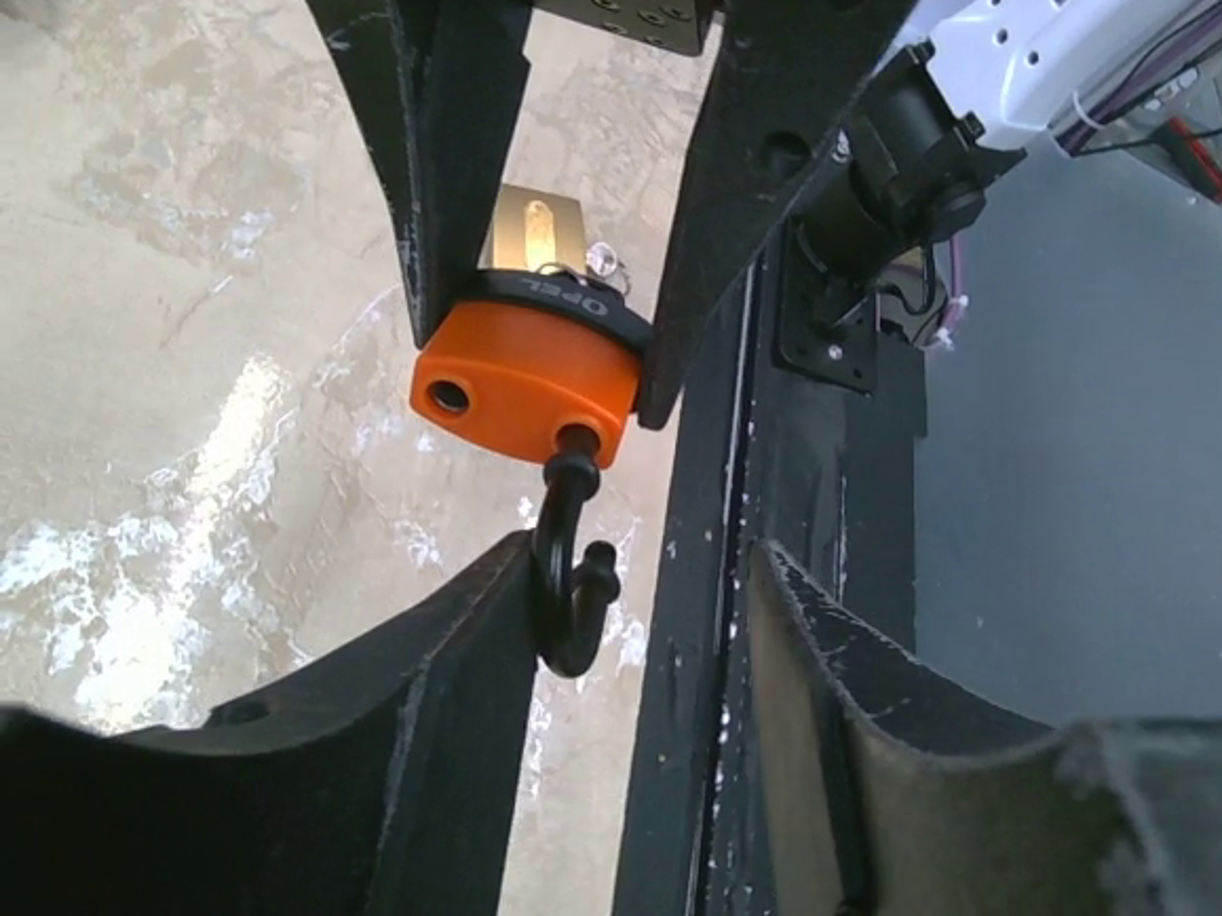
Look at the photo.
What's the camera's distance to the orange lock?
6.1 in.
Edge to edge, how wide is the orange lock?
1.6 in.
